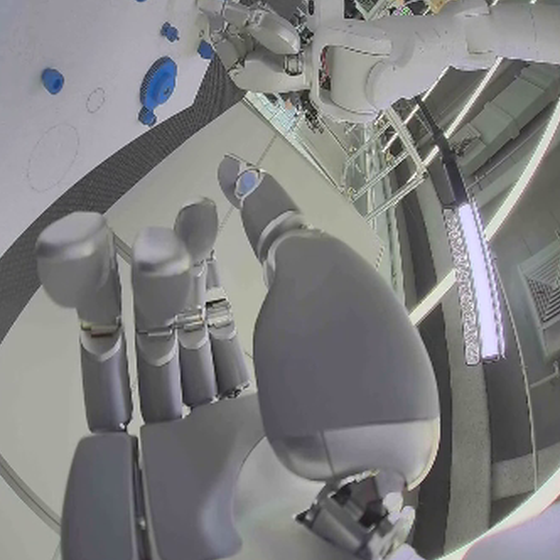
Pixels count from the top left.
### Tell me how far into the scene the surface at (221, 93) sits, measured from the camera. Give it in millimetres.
505 millimetres

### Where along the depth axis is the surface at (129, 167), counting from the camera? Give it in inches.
12.6 inches

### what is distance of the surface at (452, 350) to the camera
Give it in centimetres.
193.9 centimetres

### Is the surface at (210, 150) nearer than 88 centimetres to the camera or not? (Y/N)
N

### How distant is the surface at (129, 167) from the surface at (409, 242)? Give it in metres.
3.148 metres

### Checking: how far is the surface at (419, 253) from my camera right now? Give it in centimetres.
262.5 centimetres

